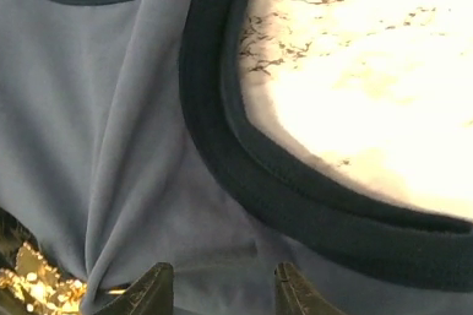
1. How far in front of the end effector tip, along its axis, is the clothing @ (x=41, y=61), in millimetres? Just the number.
115
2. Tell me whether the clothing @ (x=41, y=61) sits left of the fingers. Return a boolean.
True
